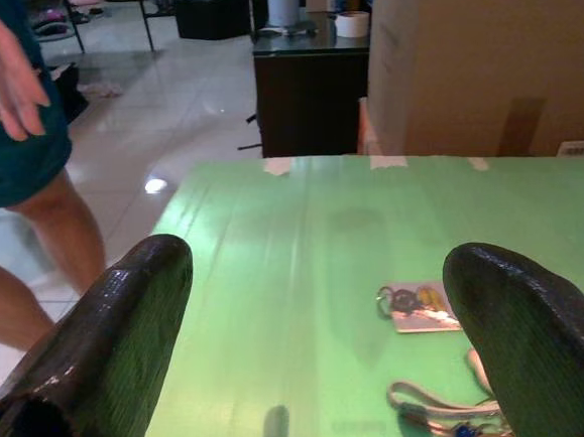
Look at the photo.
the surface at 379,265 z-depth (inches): 14.5
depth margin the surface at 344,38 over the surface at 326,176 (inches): 16.7
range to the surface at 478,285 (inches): 3.5
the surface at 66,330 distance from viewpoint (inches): 2.4
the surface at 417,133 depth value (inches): 23.2
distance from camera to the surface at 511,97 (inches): 21.7
